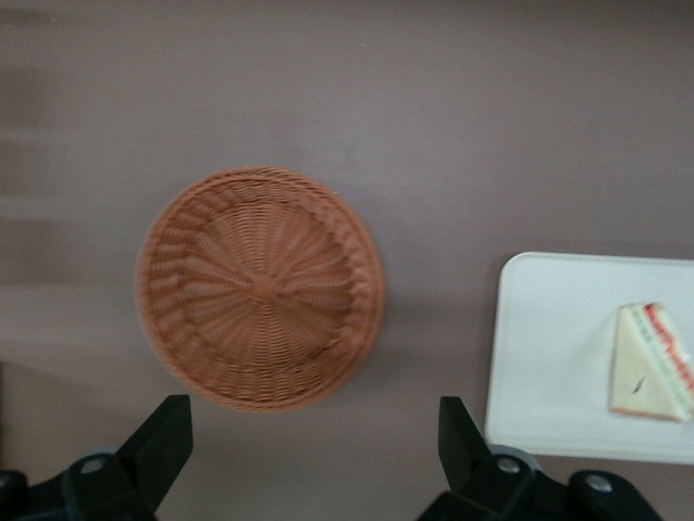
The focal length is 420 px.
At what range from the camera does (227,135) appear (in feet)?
1.728

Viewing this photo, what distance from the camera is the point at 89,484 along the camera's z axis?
97 mm

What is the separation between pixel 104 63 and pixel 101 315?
32.2 cm

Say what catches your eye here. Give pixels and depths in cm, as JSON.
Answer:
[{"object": "sandwich", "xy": [651, 364], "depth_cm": 54.1}, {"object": "tray", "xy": [553, 358], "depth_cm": 54.3}, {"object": "basket", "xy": [260, 289], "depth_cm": 53.3}]

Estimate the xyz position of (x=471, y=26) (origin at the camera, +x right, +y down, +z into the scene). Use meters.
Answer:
(0.146, -0.289, 0.505)

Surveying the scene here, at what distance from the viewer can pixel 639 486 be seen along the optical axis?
560mm

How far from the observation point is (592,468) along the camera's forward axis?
560mm

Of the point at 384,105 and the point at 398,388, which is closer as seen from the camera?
the point at 384,105

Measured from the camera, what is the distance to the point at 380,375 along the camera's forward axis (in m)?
0.554

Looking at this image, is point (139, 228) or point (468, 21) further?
point (139, 228)

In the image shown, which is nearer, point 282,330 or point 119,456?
point 119,456

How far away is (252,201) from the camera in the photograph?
0.521 metres

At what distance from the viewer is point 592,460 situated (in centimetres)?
55.9

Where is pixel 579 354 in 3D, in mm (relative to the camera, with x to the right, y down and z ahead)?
(297, 114, 541)

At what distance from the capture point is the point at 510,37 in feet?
1.655

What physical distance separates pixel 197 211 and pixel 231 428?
11.59 inches

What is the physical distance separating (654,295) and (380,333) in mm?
352

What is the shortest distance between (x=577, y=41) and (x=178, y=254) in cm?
55.0
